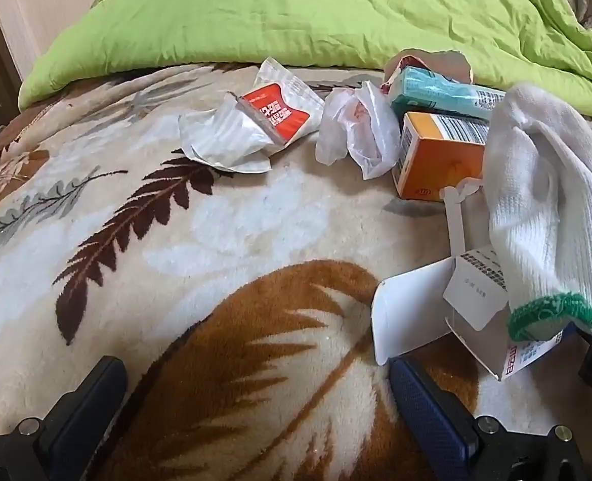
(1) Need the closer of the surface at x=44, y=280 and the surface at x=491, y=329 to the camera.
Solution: The surface at x=491, y=329.
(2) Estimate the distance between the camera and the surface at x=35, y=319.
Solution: 10.1 centimeters.
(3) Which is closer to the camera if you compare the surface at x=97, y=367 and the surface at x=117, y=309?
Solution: The surface at x=97, y=367.
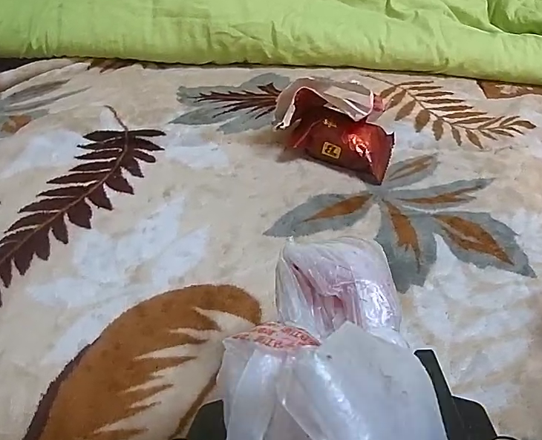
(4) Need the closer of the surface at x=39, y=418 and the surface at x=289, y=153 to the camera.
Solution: The surface at x=39, y=418.
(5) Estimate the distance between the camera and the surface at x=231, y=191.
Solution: 28.2 centimeters.
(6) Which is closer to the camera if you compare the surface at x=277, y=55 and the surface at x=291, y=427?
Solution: The surface at x=291, y=427.
